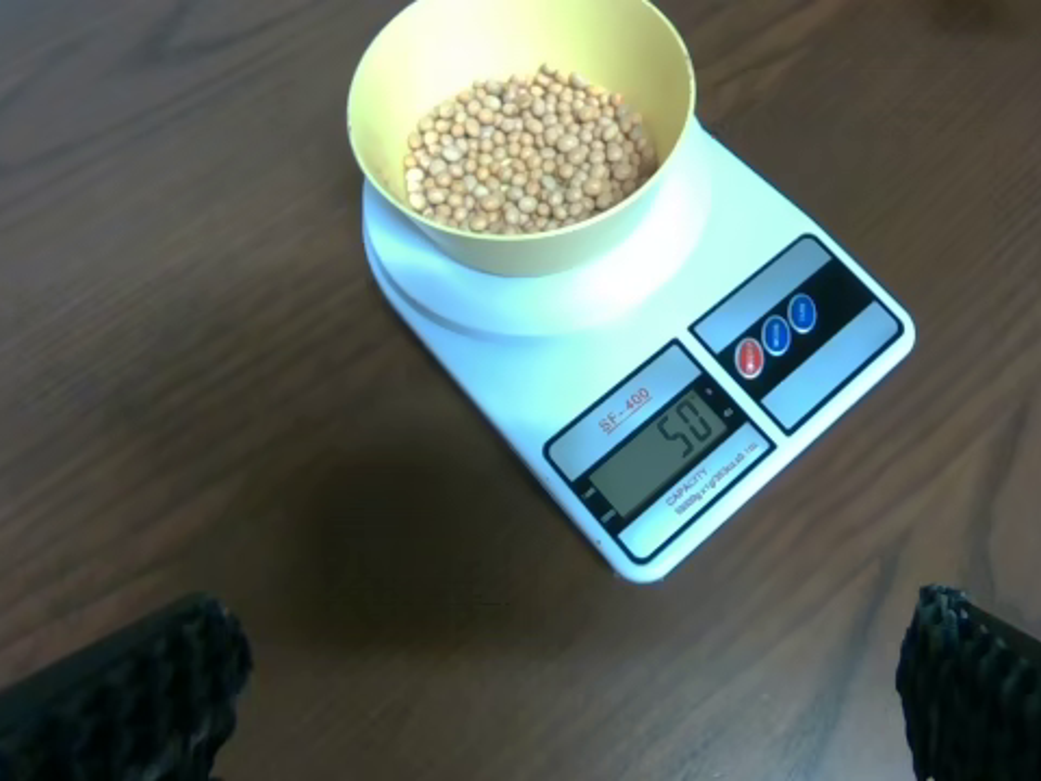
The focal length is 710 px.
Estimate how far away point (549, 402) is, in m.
0.260
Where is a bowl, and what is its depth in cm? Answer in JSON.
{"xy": [454, 42], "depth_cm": 27.2}
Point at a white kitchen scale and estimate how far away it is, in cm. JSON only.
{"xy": [662, 365], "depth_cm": 26.5}
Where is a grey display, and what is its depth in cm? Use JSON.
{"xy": [686, 430], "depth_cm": 25.8}
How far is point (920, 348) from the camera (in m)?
0.286
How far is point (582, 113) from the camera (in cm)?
27.6
